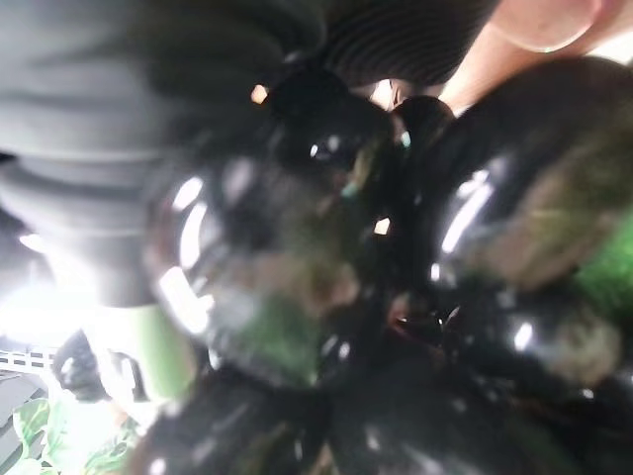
The point at <127, 262> is how far from the camera?
98 mm.

the depth at the point at <276, 43>?
53 mm.

Find out if the point at <216, 71> is farther than 30 mm from the camera
Yes.

What's the length of the vector from the point at <216, 71> to the point at <105, 154>?
35 mm.

does the point at <54, 142> exceed 120 mm in distance from the camera
No.

Work out how far the point at <531, 296> is from the camera's viewpoint.
50 mm.

